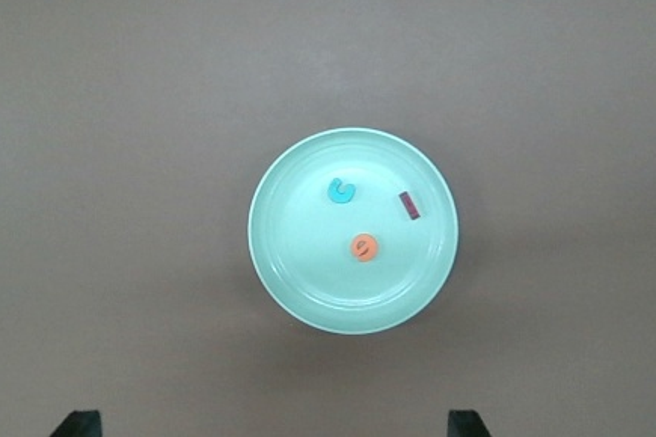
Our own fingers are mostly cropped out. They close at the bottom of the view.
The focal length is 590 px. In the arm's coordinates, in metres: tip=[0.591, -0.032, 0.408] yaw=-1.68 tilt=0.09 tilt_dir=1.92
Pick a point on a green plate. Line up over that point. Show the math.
Green plate: at (328, 195)
Spot straight below the gripper: (337, 212)
Offset right in the image ≈ -0.009 m
Offset up in the image ≈ 0.017 m
Image right, in the arm's axes = (cos(yaw), sin(yaw)) = (cos(-1.68), sin(-1.68)) = (-0.109, -0.994)
Image up, in the arm's axes = (-sin(yaw), cos(yaw)) = (0.994, -0.109)
Move = offset right × image right + offset up × image up = -0.009 × (-0.109, -0.994) + 0.017 × (0.994, -0.109) = (0.018, 0.007) m
New position = tip + move = (0.591, -0.032) + (0.018, 0.007) = (0.609, -0.025) m
Length of the move = √(0.018² + 0.007²) = 0.019 m
Already lined up (within 0.02 m)? 0.019 < 0.02, so yes
